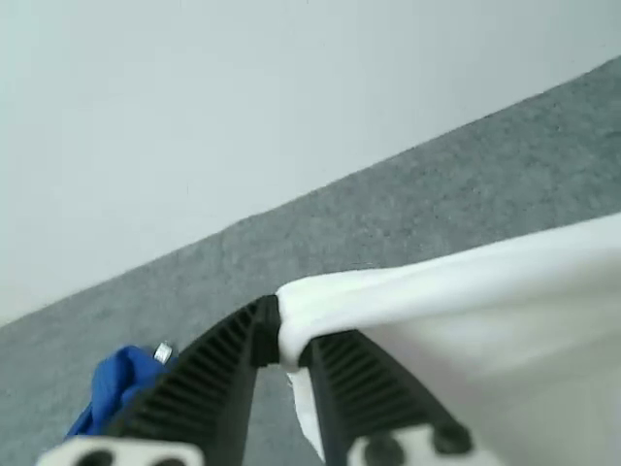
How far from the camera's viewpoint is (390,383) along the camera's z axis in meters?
0.093

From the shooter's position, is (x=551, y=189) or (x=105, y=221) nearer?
(x=551, y=189)

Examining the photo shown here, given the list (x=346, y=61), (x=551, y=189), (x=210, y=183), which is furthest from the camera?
(x=210, y=183)

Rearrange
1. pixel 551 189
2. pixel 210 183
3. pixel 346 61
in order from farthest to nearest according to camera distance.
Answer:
pixel 210 183 > pixel 346 61 > pixel 551 189

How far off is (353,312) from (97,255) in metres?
0.495

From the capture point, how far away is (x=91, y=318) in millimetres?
501

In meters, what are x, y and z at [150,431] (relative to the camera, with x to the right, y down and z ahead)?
(-0.029, 0.036, 0.081)

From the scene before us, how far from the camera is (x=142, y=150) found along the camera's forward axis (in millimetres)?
463

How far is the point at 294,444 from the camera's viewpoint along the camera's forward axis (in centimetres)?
30.9

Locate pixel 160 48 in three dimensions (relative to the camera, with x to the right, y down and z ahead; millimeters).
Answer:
(-136, -171, 404)

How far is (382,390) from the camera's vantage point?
0.302 feet

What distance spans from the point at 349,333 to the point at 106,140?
1.377 ft

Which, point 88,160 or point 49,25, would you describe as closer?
point 49,25

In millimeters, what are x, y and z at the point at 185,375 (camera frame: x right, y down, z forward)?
(-27, 31, 96)

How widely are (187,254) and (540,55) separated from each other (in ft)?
1.414

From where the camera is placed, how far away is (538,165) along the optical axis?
393mm

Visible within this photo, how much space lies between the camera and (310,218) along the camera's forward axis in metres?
0.466

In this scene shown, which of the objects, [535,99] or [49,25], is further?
[535,99]

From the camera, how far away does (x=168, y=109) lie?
438mm

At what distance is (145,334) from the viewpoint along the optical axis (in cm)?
44.7

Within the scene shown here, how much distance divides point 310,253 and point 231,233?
118 millimetres

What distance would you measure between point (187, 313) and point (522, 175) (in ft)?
1.129

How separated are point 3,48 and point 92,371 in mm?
313
